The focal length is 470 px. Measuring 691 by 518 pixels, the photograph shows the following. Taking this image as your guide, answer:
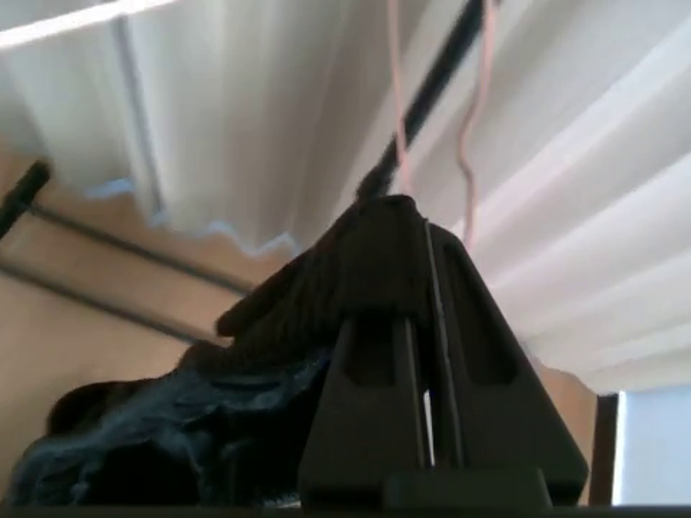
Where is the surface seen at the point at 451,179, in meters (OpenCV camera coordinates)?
(0.191, -0.145, 0.831)

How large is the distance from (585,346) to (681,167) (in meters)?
0.741

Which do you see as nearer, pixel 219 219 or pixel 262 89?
pixel 262 89

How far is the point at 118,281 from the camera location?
4.045 ft

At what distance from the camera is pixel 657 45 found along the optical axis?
0.482m

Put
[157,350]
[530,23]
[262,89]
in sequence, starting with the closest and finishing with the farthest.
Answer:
[530,23]
[262,89]
[157,350]

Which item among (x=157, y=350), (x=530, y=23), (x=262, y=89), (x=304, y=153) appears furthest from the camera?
(x=157, y=350)

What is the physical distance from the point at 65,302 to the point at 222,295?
372 mm

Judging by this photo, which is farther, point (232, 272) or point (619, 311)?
point (232, 272)

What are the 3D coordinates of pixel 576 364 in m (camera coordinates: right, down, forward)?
(0.694, 0.318, 1.348)

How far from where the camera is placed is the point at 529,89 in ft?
2.002

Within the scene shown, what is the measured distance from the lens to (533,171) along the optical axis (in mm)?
713

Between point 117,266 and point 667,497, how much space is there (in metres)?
1.522

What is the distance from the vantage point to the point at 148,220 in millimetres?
1304

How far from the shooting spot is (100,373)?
113.7cm

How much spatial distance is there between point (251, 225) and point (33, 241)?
21.87 inches

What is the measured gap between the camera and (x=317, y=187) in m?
1.020

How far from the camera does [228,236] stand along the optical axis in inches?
53.81

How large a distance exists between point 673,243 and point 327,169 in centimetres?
63.9

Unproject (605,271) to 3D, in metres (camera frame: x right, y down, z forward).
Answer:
(0.513, 0.024, 0.883)

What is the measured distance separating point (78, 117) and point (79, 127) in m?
0.035

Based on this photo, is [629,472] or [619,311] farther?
[629,472]

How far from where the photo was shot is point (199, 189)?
1.154 meters
